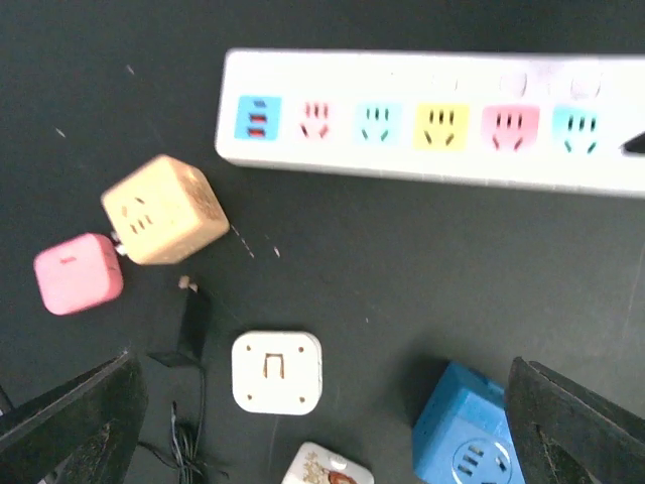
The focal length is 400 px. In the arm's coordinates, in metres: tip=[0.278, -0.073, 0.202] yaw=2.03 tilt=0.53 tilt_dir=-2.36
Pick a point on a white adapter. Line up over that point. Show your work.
White adapter: pixel (276, 365)
Where the gripper would land: (377, 306)
Error right in the image ≈ -0.070 m
Error up in the image ≈ -0.042 m
Image right, in the arm's axes = (cos(yaw), sin(yaw)) = (cos(2.03), sin(2.03)) = (-0.443, 0.896)
Image up, in the arm's axes = (-sin(yaw), cos(yaw)) = (-0.896, -0.443)
Move = error right × image right + error up × image up = -0.070 × (-0.443, 0.896) + (-0.042) × (-0.896, -0.443) = (0.069, -0.044) m
New position = tip + move = (0.278, -0.073) + (0.069, -0.044) = (0.347, -0.117) m
Length of the move = √(0.069² + (-0.044)²) = 0.082 m
Already lined up (within 0.02 m)? 0.082 ≥ 0.02, so no
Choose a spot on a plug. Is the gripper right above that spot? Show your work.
Plug: pixel (79, 277)
Where the gripper would land: (377, 306)
Error right in the image ≈ -0.238 m
Error up in the image ≈ 0.019 m
Image right, in the arm's axes = (cos(yaw), sin(yaw)) = (cos(2.03), sin(2.03)) = (-0.443, 0.896)
Image up, in the arm's axes = (-sin(yaw), cos(yaw)) = (-0.896, -0.443)
Move = error right × image right + error up × image up = -0.238 × (-0.443, 0.896) + 0.019 × (-0.896, -0.443) = (0.088, -0.222) m
New position = tip + move = (0.278, -0.073) + (0.088, -0.222) = (0.366, -0.295) m
Length of the move = √(0.088² + (-0.222)²) = 0.239 m
Lined up (within 0.02 m)? 0.239 ≥ 0.02, so no
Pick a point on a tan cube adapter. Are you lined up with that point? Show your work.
Tan cube adapter: pixel (164, 211)
Where the gripper would land: (377, 306)
Error right in the image ≈ -0.135 m
Error up in the image ≈ 0.065 m
Image right, in the arm's axes = (cos(yaw), sin(yaw)) = (cos(2.03), sin(2.03)) = (-0.443, 0.896)
Image up, in the arm's axes = (-sin(yaw), cos(yaw)) = (-0.896, -0.443)
Move = error right × image right + error up × image up = -0.135 × (-0.443, 0.896) + 0.065 × (-0.896, -0.443) = (0.002, -0.150) m
New position = tip + move = (0.278, -0.073) + (0.002, -0.150) = (0.280, -0.223) m
Length of the move = √(0.002² + (-0.150)²) = 0.150 m
Lined up (within 0.02 m)? 0.150 ≥ 0.02, so no
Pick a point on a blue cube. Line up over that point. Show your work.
Blue cube: pixel (462, 446)
Where the gripper would land: (377, 306)
Error right in the image ≈ 0.051 m
Error up in the image ≈ -0.071 m
Image right, in the arm's axes = (cos(yaw), sin(yaw)) = (cos(2.03), sin(2.03)) = (-0.443, 0.896)
Image up, in the arm's axes = (-sin(yaw), cos(yaw)) = (-0.896, -0.443)
Move = error right × image right + error up × image up = 0.051 × (-0.443, 0.896) + (-0.071) × (-0.896, -0.443) = (0.041, 0.077) m
New position = tip + move = (0.278, -0.073) + (0.041, 0.077) = (0.319, 0.004) m
Length of the move = √(0.041² + 0.077²) = 0.087 m
Already lined up (within 0.02 m)? 0.087 ≥ 0.02, so no
